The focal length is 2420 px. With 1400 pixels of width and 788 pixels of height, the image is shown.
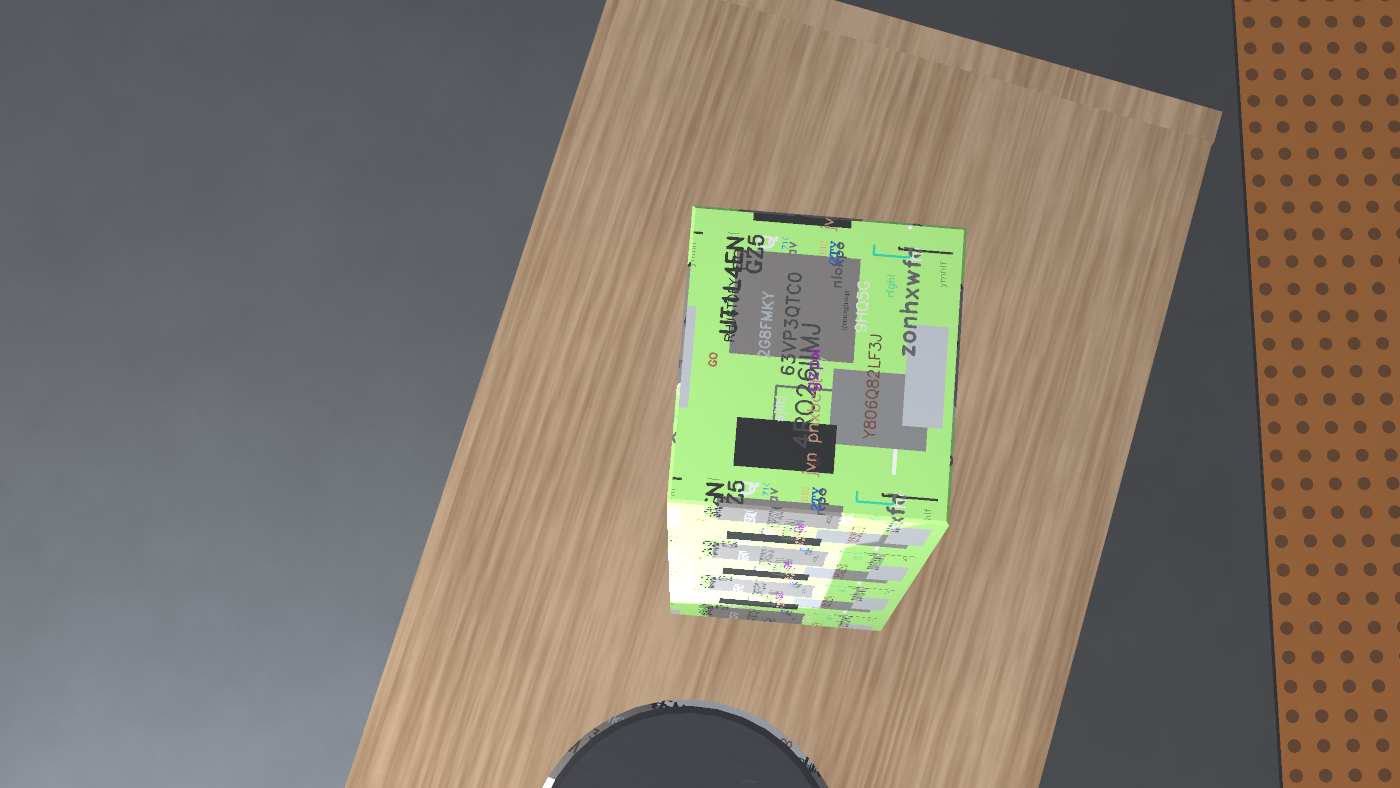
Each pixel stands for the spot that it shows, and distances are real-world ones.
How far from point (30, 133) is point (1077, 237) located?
0.56 m

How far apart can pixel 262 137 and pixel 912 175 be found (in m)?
0.44

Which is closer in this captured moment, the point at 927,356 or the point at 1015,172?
the point at 927,356

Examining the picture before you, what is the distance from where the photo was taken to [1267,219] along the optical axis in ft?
6.83

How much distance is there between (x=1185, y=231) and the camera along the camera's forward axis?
0.79m

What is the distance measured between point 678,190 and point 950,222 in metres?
0.09

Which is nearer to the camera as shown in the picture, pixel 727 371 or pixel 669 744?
pixel 727 371

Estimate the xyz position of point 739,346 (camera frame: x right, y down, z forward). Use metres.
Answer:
(0.009, -0.011, 0.571)

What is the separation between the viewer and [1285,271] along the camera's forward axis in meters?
2.07

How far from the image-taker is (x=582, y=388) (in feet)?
2.53

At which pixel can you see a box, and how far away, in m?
[812, 415], 0.567 m

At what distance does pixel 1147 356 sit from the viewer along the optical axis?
0.78 m

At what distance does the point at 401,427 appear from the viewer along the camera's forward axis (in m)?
1.10

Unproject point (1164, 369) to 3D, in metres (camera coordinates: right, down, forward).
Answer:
(0.213, -0.011, 1.109)

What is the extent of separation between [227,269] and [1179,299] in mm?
440

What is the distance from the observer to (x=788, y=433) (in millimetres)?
566

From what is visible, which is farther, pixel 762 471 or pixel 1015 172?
pixel 1015 172

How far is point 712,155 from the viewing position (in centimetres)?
79.0
